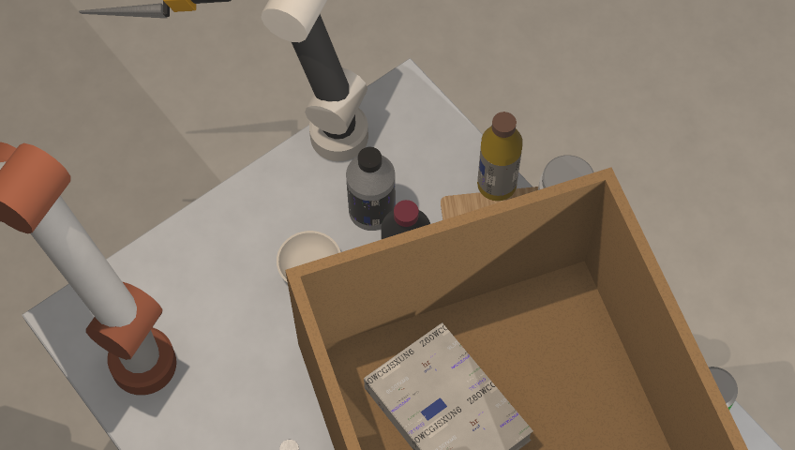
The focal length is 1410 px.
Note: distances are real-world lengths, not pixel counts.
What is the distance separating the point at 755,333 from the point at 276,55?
115.3 cm

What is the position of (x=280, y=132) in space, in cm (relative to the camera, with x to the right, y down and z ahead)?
(-24.4, -19.3, 293.9)

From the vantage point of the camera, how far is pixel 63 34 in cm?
305.6

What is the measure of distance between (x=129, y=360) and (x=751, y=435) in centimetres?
76.4

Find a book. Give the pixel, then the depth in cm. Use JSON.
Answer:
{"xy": [444, 398], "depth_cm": 171.1}

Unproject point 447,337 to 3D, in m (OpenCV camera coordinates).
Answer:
(0.062, 0.140, 1.747)

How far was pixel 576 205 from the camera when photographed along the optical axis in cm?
167.5

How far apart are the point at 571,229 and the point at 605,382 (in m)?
0.199

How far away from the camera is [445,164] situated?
6.256 ft

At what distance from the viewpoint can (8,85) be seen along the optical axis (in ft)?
9.830

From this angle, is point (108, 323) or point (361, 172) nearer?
point (108, 323)

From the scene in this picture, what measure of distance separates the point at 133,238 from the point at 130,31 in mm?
506

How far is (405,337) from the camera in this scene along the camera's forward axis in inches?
70.32

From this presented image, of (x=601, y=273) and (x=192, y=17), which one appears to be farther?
(x=192, y=17)

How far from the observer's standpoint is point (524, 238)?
5.599ft

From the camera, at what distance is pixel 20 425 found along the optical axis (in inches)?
104.27

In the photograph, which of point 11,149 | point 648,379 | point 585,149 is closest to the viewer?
point 11,149

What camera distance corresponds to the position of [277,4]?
5.423ft
